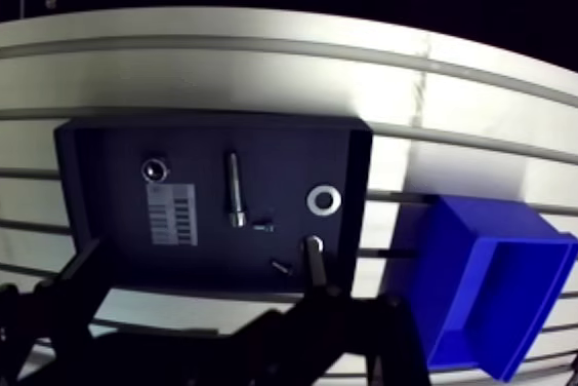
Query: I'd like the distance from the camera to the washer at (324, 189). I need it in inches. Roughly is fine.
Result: 11 in
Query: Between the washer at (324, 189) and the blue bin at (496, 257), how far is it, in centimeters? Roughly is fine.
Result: 18 cm
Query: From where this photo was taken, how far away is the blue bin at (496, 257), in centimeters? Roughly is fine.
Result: 31 cm
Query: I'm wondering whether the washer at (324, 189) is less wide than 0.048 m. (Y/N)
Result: Y
